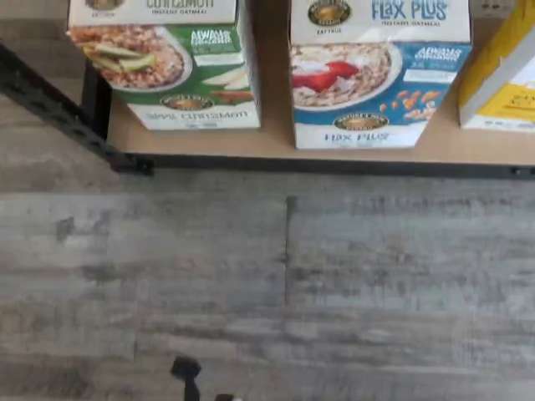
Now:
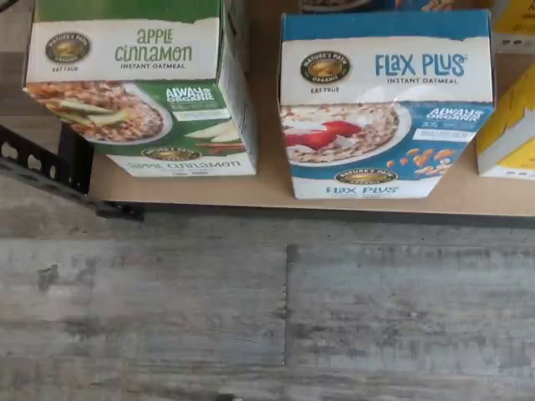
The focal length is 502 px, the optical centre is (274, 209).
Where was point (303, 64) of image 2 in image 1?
[310, 9]
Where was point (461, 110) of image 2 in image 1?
[443, 49]
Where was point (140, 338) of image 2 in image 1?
[153, 282]
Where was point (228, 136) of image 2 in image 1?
[239, 83]
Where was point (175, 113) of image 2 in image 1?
[195, 57]
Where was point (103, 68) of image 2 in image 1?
[136, 13]
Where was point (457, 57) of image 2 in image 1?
[440, 4]
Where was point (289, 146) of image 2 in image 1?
[295, 88]
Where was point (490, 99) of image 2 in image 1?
[467, 39]
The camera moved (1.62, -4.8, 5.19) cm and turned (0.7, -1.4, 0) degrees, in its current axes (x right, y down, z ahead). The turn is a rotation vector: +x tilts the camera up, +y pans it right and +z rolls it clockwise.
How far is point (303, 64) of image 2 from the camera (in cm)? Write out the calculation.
Same point in image 1: (310, 9)
Lens distortion: small
Without the rotation = (310, 9) rotated by (-0.7, 1.4, 0) degrees = (322, 16)
Disparity in y = 16 - 64 = -48 px
Pixels from centre = 16 - 209 = -193 px
Depth = (focal length * move down - pixels from centre * move ahead) / disparity = (502 * (-4.8) - (-193) * 5.19) / (-48) = (-2409.6 - (-1001.67)) / (-48) = -1407.93 / (-48) = 29.3 cm
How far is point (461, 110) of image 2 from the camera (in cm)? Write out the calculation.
Same point in image 1: (443, 49)
Lens distortion: small
Without the rotation = (443, 49) rotated by (-0.7, 1.4, 0) degrees = (456, 54)
Disparity in y = 54 - 110 = -56 px
Pixels from centre = 54 - 209 = -155 px
Depth = (focal length * move down - pixels from centre * move ahead) / disparity = (502 * (-4.8) - (-155) * 5.19) / (-56) = (-2409.6 - (-804.45)) / (-56) = -1605.15 / (-56) = 28.7 cm
